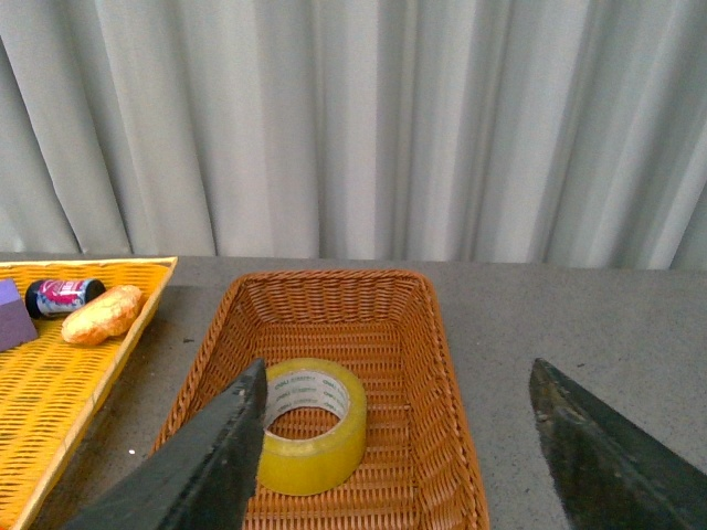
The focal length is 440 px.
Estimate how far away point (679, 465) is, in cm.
6.7
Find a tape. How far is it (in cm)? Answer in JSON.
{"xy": [310, 466], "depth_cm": 33.0}
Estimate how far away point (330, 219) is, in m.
0.714
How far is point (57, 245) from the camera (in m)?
0.728
